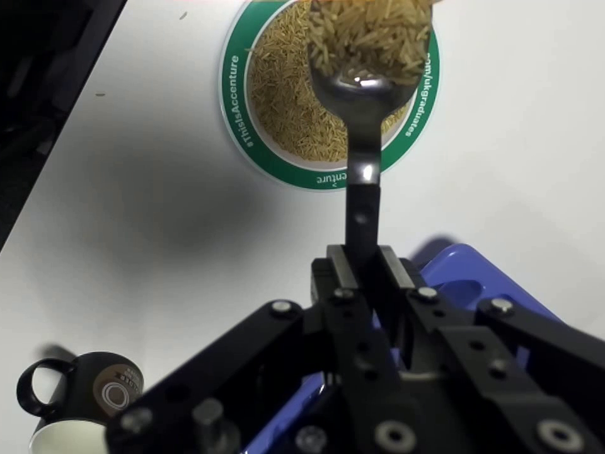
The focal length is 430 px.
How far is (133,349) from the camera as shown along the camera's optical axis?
46.0 cm

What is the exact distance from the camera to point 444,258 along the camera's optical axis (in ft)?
1.333

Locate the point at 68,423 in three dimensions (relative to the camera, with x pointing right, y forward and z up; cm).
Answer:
(-21.1, 37.7, -17.7)

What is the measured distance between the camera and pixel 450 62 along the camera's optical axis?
370mm

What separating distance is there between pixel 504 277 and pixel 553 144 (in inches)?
5.25

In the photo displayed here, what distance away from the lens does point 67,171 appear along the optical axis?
363mm

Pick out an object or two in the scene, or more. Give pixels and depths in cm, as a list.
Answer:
- green-rimmed bowl (265, 155): 33.2 cm

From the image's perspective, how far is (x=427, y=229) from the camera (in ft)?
1.448

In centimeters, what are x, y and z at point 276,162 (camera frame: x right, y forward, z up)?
(-2.1, 33.6, 5.0)

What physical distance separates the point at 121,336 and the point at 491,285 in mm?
380

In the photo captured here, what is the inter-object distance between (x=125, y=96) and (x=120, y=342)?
260 millimetres

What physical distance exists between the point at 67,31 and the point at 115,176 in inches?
25.25

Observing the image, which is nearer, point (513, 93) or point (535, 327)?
point (535, 327)

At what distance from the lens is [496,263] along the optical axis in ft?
1.552

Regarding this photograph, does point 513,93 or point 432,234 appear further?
point 432,234

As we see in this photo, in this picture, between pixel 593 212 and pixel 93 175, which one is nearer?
pixel 93 175

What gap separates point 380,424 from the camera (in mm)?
75

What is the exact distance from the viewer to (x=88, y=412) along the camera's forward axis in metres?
0.386
